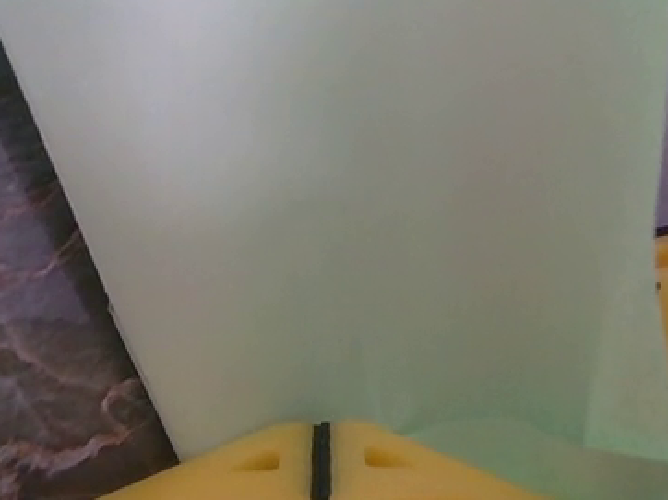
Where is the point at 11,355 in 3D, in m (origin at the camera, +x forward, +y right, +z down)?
(0.071, -0.032, 0.010)

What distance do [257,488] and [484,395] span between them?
3.5 cm

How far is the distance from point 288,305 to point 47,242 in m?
0.030

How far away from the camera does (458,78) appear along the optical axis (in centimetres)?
9.5

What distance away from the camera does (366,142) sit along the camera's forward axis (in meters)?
0.091

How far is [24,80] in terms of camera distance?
0.223ft

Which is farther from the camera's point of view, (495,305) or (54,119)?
(495,305)

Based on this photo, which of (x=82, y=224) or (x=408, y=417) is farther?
(x=408, y=417)

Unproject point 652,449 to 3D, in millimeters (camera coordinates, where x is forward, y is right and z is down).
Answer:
(74, 31, 20)

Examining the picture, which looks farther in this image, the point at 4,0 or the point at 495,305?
the point at 495,305

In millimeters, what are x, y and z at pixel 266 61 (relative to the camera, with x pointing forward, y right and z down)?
(82, -8, -22)

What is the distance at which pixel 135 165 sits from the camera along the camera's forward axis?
0.076 meters

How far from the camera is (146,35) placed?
0.073 meters

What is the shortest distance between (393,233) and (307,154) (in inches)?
0.62

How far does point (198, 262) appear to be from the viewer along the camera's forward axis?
8.3 cm

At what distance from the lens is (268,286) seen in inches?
3.46

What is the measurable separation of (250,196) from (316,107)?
0.54 inches

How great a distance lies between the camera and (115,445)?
80 millimetres

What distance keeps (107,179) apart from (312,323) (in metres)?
0.031

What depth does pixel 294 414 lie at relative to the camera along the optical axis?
9.3 centimetres
